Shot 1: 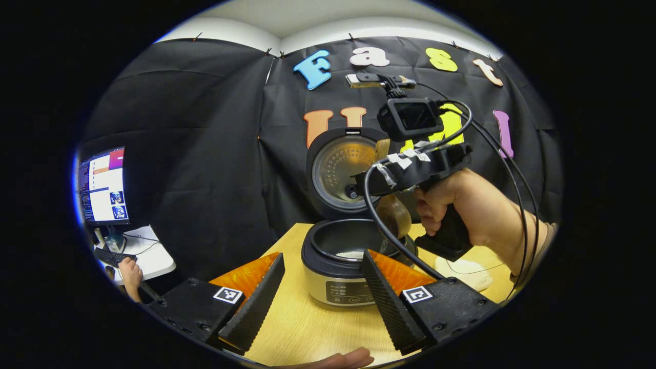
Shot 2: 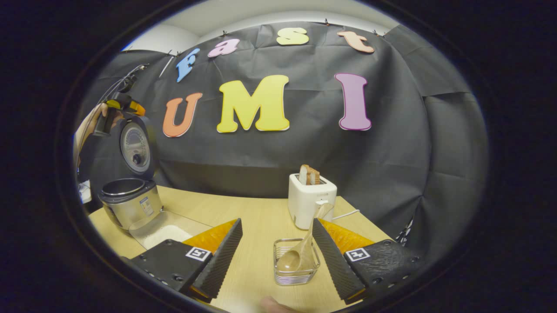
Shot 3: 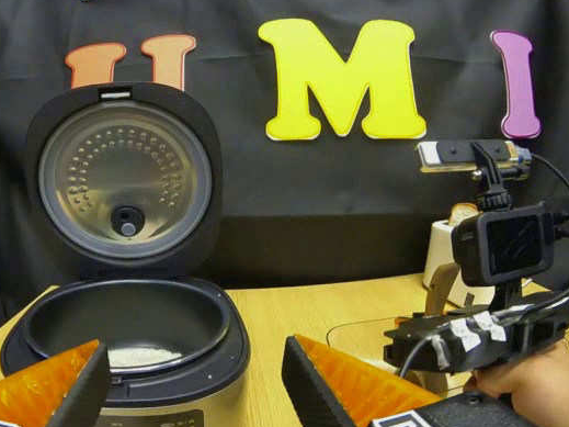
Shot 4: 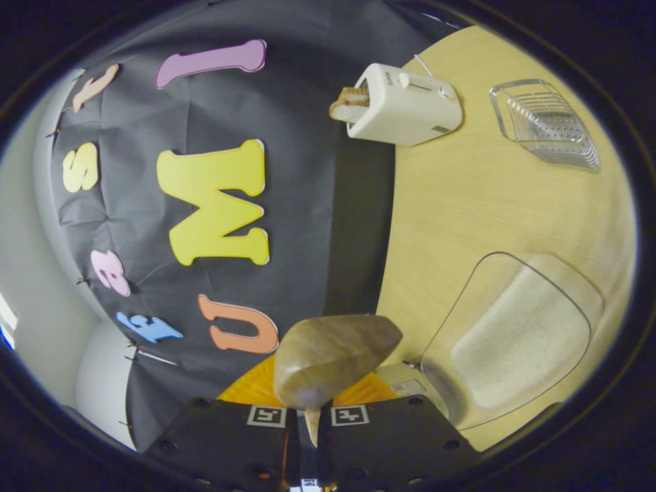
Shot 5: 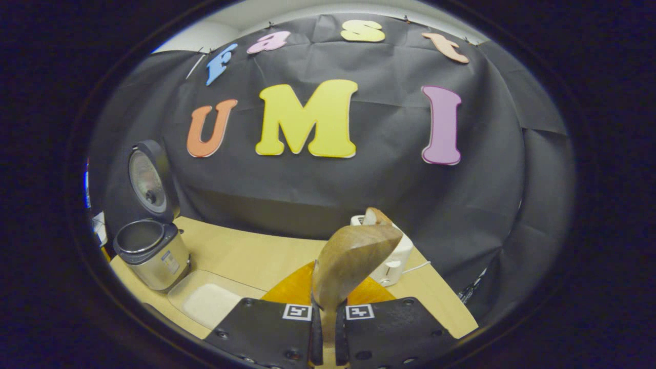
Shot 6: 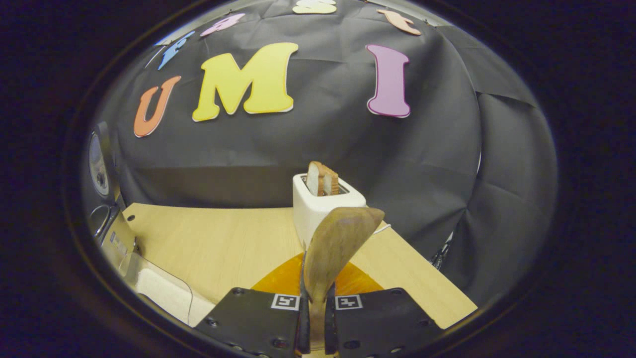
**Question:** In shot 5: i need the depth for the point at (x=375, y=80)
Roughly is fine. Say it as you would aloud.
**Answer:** four hundred four millimetres

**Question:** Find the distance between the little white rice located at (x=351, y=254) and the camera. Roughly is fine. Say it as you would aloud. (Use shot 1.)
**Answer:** three hundred sixty-one millimetres

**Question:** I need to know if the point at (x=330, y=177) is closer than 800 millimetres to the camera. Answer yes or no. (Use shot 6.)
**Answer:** yes

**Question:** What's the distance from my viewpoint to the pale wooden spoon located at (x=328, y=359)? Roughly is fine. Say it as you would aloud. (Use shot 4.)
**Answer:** sixty-seven millimetres

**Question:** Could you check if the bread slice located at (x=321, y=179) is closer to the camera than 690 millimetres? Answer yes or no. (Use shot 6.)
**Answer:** yes

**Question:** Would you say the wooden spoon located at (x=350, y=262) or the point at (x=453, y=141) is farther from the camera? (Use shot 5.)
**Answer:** the point at (x=453, y=141)

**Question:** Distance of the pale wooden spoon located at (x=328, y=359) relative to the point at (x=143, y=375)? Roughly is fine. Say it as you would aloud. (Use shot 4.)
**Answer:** one thousand three hundred eleven millimetres

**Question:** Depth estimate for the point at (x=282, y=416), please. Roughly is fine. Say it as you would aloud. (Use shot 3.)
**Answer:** three hundred twelve millimetres

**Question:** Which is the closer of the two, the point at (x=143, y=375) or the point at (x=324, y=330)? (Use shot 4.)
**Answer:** the point at (x=324, y=330)

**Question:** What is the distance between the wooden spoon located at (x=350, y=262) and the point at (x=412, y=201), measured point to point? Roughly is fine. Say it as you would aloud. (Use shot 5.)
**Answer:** four hundred ninety-six millimetres

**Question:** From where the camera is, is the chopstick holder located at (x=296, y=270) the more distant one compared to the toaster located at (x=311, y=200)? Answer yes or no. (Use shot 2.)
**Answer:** no

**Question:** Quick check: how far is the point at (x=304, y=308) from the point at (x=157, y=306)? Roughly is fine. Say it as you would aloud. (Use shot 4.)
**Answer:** five hundred twenty-seven millimetres

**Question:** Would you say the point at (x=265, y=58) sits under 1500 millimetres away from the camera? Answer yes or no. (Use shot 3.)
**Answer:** yes

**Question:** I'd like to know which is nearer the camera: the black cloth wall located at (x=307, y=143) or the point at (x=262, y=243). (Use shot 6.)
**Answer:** the point at (x=262, y=243)

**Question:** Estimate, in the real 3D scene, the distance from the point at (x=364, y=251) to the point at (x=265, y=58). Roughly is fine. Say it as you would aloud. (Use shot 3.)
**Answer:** four hundred ninety-three millimetres

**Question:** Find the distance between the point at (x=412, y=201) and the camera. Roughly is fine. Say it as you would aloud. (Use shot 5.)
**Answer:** four hundred ninety-one millimetres

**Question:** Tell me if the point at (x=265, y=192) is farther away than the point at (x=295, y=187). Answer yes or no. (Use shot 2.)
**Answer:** yes

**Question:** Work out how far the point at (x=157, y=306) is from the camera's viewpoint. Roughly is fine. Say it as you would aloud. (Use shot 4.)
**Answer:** five hundred eighty-six millimetres

